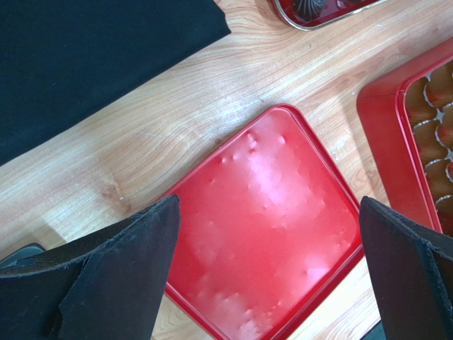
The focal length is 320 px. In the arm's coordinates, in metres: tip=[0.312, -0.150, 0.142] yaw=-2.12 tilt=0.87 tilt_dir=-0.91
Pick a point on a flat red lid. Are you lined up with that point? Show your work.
Flat red lid: at (269, 154)
Going straight down, the gripper lands at: (210, 176)
Gap right in the picture ≈ 0.054 m
Gap up in the picture ≈ 0.018 m
Picture right, in the arm's axes = (cos(yaw), sin(yaw)) = (cos(-2.12), sin(-2.12)) = (-0.522, -0.853)
Picture up, in the arm's axes = (-sin(yaw), cos(yaw)) = (0.853, -0.522)
Move = gap right * picture right + gap up * picture up = 0.054 * (-0.522, -0.853) + 0.018 * (0.853, -0.522) = (-0.013, -0.055) m
New position = tip + move = (0.312, -0.150) + (-0.013, -0.055) = (0.299, -0.205) m
Distance to move = sqrt((-0.013)^2 + (-0.055)^2) = 0.057 m
Lined up (within 0.02 m)? 0.057 >= 0.02, so no
